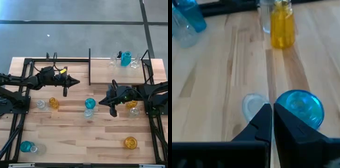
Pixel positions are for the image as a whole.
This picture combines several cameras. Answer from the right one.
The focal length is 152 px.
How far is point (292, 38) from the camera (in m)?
0.401
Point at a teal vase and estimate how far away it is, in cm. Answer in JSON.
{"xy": [301, 107], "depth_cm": 20.5}
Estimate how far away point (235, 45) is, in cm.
44.4
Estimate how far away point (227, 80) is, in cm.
36.8
